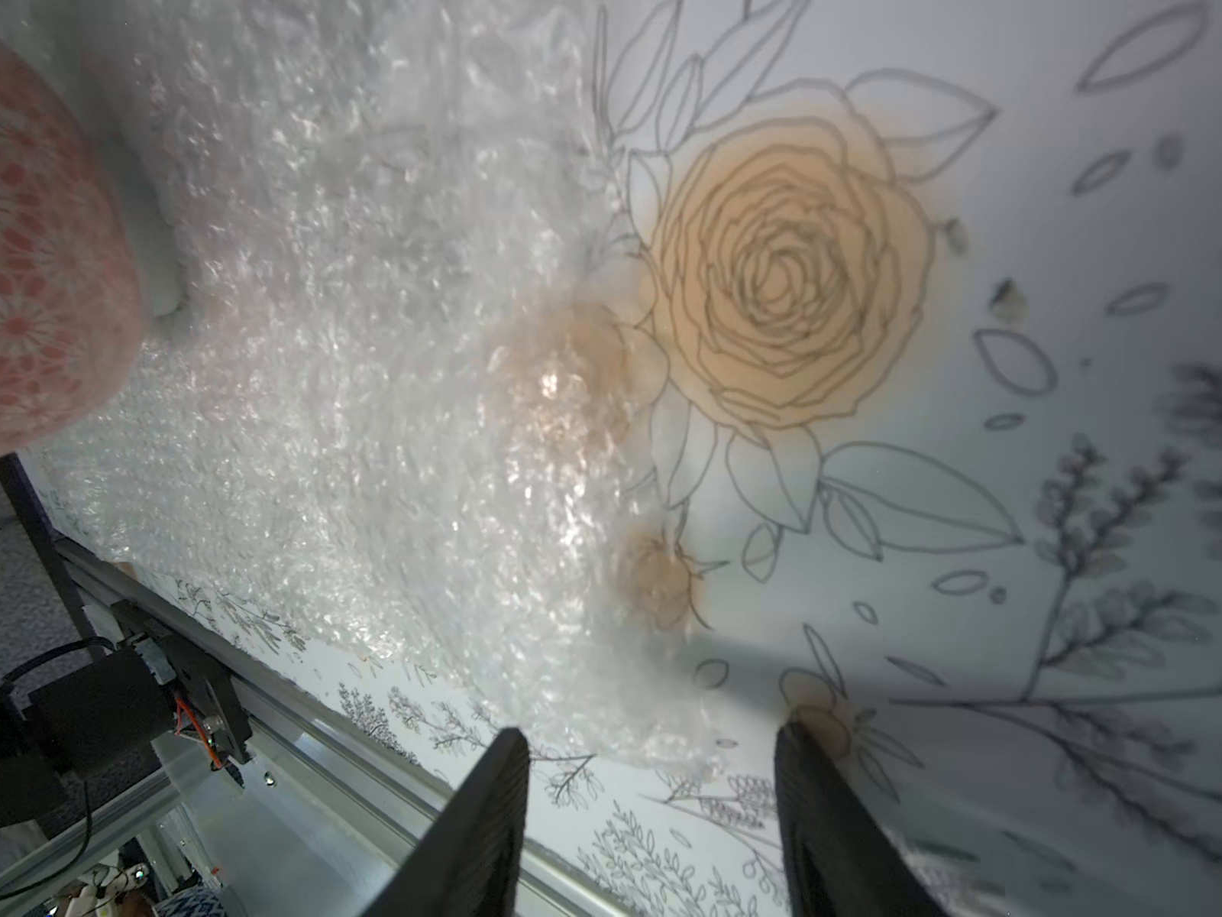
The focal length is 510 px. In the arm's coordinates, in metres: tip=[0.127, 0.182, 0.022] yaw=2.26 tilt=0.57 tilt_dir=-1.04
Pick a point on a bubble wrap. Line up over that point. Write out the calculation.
Bubble wrap: pixel (350, 396)
Where the gripper would land: (683, 704)
Error right in the picture ≈ -0.099 m
Error up in the picture ≈ 0.047 m
Picture right, in the arm's axes = (cos(yaw), sin(yaw)) = (cos(2.26), sin(2.26)) = (-0.636, 0.772)
Picture up, in the arm's axes = (-sin(yaw), cos(yaw)) = (-0.772, -0.636)
Move = error right · picture right + error up · picture up = -0.099 · (-0.636, 0.772) + 0.047 · (-0.772, -0.636) = (0.027, -0.106) m
Goal = tip + move = (0.127, 0.182) + (0.027, -0.106) = (0.154, 0.076) m
Distance to move = √(0.027² + (-0.106)²) = 0.109 m
Lined up to begin with (within 0.02 m)? 0.109 ≥ 0.02, so no
